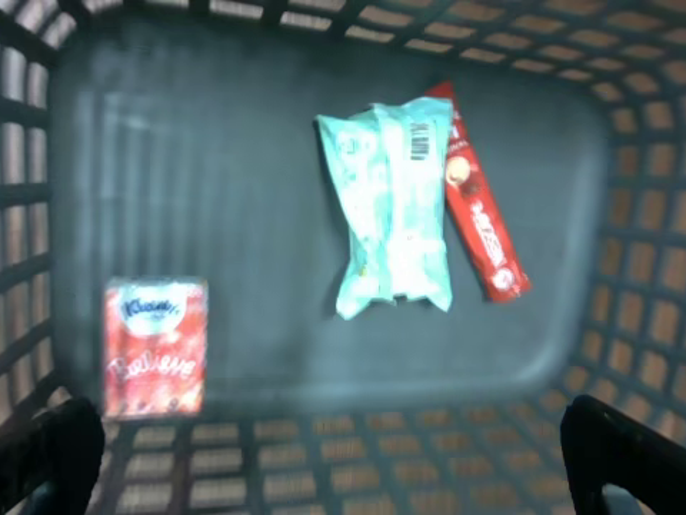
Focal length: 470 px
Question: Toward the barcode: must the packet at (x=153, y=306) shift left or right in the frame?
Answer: right

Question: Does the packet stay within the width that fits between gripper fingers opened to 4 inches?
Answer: yes

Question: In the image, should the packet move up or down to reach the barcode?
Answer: up

